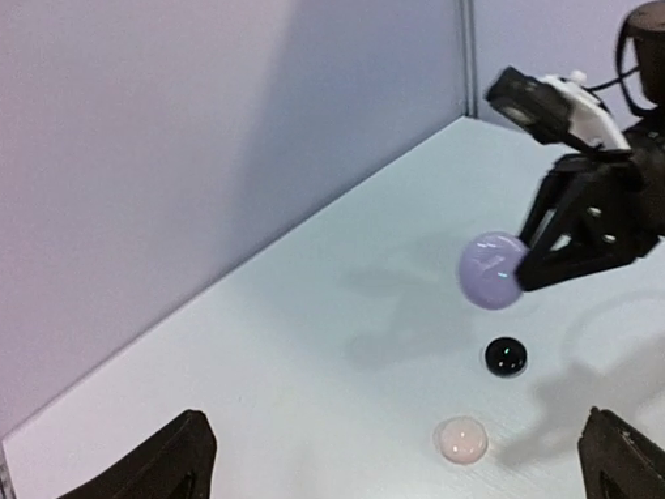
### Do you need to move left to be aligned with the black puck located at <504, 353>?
Nope

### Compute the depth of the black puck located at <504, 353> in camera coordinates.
19.2 in

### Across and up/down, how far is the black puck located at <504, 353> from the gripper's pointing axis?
Right 4.9 in / down 10.4 in

